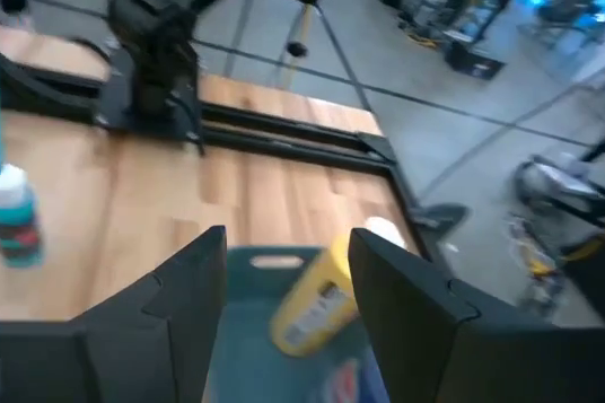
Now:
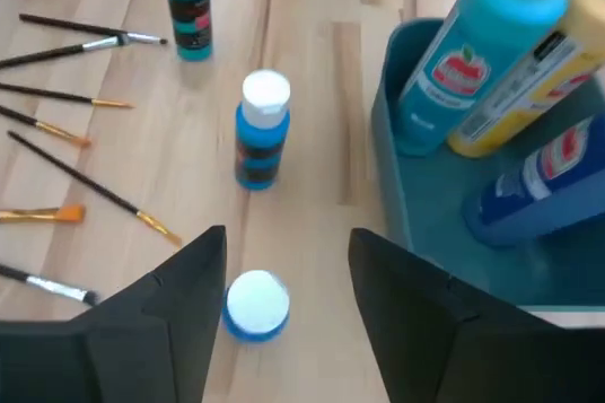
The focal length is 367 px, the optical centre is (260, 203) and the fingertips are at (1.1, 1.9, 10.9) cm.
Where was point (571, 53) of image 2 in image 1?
[344, 297]
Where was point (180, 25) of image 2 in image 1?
[2, 241]
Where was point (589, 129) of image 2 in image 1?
[359, 375]
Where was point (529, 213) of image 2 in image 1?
out of view
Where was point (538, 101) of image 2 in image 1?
[334, 323]
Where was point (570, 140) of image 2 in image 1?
[349, 380]
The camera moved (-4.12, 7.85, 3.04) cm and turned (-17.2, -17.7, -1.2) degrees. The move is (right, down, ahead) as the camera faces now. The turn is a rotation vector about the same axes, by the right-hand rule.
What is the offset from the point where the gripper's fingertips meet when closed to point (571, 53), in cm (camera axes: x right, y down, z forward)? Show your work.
Same point in image 1: (344, 297)
Lens distortion: small
Without the rotation = (344, 297) rotated by (17.2, 17.7, 1.2) degrees = (471, 192)
Parallax in y = 192 - 53 = 139 px
Pixels from centre = 192 - 203 = -11 px
Depth = (focal length × move down - pixels from centre × move ahead) / parallax = (367 × 7.85 - (-11) × 3.04) / 139 = (2880.95 - (-33.44)) / 139 = 2914.39 / 139 = 21.0 cm
Right of the camera ≈ 18.1 cm
Down from the camera ≈ -8.7 cm
From the fingertips = (right, down, depth) - fingertips = (18.1, -8.7, 21.0) - (1.1, 1.9, 10.9) = (17.0, -10.6, 10.1) cm
Between the fingers? no
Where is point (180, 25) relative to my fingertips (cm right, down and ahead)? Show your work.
Same point in image 1: (2, 241)
Lens distortion: small
Without the rotation = (2, 241) rotated by (17.2, 17.7, 1.2) degrees = (143, 128)
Parallax in y = 128 - 25 = 103 px
Pixels from centre = 128 - 203 = -75 px
Depth = (focal length × move down - pixels from centre × move ahead) / parallax = (367 × 7.85 - (-75) × 3.04) / 103 = (2880.95 - (-228)) / 103 = 3108.95 / 103 = 30.2 cm
Right of the camera ≈ -6.7 cm
Down from the camera ≈ -14.8 cm
From the fingertips = (right, down, depth) - fingertips = (-6.7, -14.8, 30.2) - (1.1, 1.9, 10.9) = (-7.8, -16.7, 19.3) cm
Between the fingers? no
